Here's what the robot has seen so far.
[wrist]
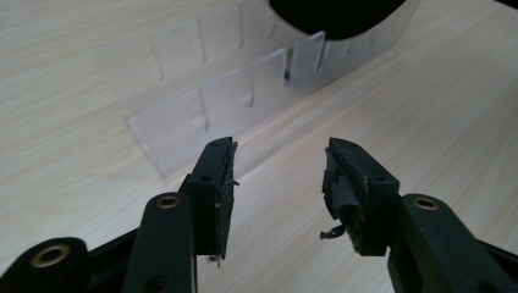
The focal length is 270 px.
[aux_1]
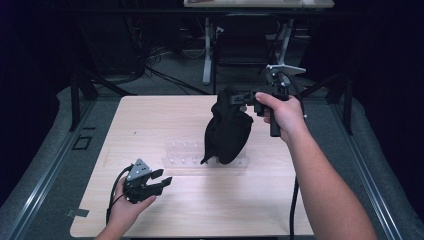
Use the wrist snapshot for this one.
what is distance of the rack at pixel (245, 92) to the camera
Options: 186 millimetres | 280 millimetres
186 millimetres
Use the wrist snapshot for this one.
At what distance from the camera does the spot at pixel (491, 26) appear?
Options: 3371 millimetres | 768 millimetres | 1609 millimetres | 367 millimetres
367 millimetres
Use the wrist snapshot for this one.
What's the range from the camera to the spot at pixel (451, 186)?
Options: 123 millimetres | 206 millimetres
206 millimetres
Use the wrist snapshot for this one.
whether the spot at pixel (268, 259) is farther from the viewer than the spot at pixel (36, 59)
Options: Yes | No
No
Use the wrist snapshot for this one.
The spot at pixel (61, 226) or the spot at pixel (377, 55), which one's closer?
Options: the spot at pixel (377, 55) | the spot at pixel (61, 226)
the spot at pixel (61, 226)
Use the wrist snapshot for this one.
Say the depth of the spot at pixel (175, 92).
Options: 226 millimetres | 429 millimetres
226 millimetres
